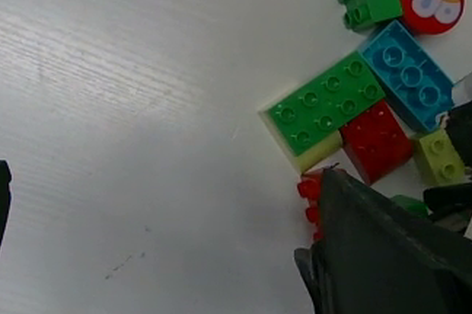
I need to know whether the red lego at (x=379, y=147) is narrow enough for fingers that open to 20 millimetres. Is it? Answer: No
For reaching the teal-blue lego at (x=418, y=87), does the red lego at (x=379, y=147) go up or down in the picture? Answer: up
